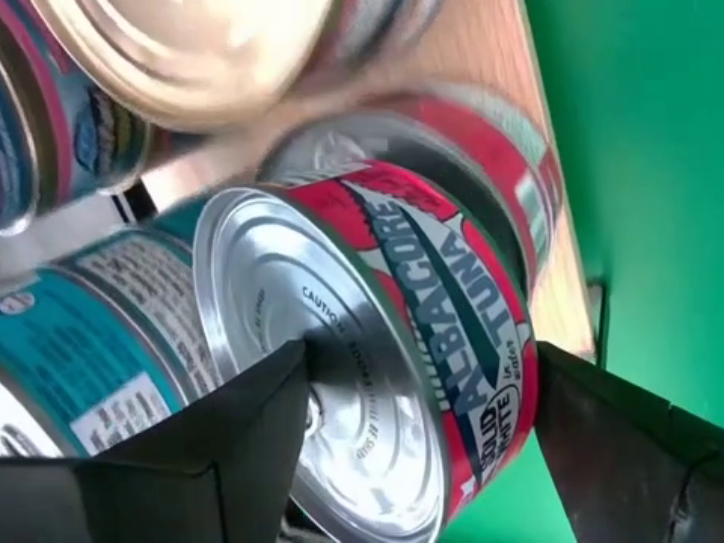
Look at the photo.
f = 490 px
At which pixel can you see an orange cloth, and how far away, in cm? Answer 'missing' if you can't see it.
missing

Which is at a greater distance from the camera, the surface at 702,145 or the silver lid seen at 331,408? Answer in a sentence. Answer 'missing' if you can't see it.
The surface at 702,145 is farther.

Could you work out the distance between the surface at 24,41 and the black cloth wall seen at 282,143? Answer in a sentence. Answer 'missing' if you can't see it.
missing

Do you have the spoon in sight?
No

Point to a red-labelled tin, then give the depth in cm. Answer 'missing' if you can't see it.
451,302, 8.6 centimetres

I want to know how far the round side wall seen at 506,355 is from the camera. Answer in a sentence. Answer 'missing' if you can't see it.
I'd say 9.1 centimetres.

